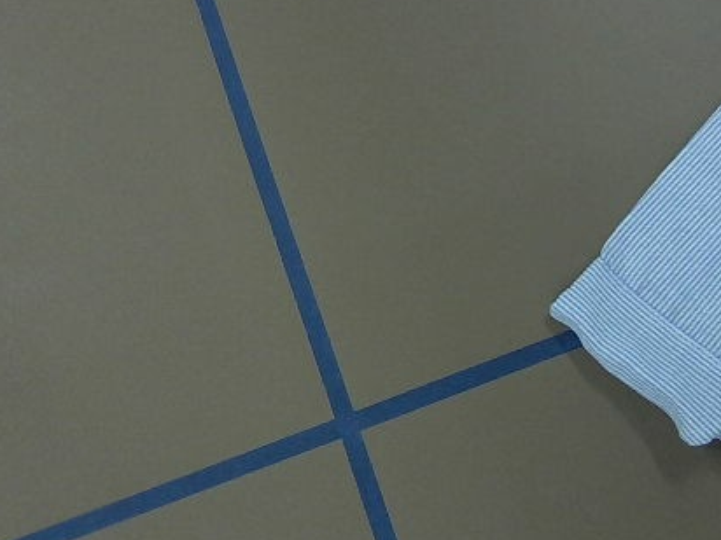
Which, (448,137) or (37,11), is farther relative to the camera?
(37,11)

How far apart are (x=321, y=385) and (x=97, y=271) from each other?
13.3cm

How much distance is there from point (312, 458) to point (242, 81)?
20.5cm

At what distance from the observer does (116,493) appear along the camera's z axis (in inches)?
16.56

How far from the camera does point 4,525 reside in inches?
16.75

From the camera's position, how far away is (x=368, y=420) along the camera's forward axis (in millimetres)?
410

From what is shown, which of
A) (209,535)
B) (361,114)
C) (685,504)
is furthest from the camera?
(361,114)

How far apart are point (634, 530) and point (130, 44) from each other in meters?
0.368

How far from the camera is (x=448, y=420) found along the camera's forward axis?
405 mm

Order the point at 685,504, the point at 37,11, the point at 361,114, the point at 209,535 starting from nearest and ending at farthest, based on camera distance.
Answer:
the point at 685,504 → the point at 209,535 → the point at 361,114 → the point at 37,11

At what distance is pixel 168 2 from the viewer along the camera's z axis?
464 millimetres

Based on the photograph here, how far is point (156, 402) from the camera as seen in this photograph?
1.396 ft

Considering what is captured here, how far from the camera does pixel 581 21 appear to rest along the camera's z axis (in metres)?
0.431

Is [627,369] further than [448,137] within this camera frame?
No

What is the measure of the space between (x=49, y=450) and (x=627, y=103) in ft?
1.134

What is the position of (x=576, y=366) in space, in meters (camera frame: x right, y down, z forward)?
(0.108, 0.048, 0.401)

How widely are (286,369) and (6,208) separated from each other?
0.579ft

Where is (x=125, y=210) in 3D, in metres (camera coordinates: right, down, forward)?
(-0.124, -0.032, 0.446)

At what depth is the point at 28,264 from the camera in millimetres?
447

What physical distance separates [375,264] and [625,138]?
14.8 centimetres

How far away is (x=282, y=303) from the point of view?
1.397ft

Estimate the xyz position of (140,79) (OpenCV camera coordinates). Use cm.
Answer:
(-12.0, -10.5, 45.8)

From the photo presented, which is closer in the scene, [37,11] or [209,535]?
[209,535]
